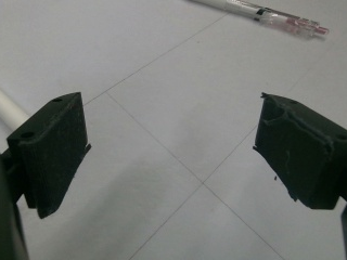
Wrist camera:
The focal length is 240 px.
ok so pixel <87, 126> and the pen at <274, 16>, which one is further away from the camera in this shot
1: the pen at <274, 16> 2: pixel <87, 126>
1: the pen at <274, 16>
distance camera pixel <58, 240>
1: 0.364 meters 2: 0.115 meters 3: 0.169 meters 4: 0.248 meters
2: 0.115 meters
Please tell me the depth of pixel <331, 136> as seen from the camera.
1: 0.074 meters 2: 0.023 meters 3: 0.041 meters
1: 0.074 meters
Distance, the pen at <274, 16> to pixel <331, 136>?
1: 0.123 meters 2: 0.199 meters
2: 0.199 meters
